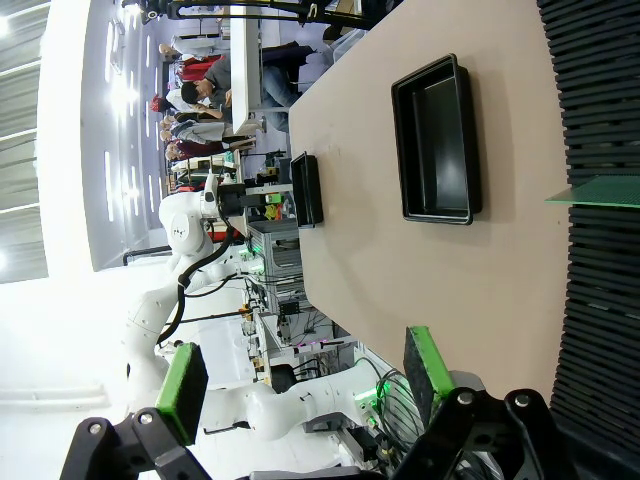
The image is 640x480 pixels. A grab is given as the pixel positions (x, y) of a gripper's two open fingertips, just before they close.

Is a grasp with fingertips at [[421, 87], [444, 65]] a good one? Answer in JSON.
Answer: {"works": false, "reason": "too_narrow"}

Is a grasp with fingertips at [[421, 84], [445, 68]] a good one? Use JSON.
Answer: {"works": false, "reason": "too_narrow"}

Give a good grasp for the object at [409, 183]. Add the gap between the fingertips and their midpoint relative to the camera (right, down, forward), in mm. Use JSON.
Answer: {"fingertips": [[459, 141], [493, 137]], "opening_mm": 56, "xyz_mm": [170, -118, 362]}

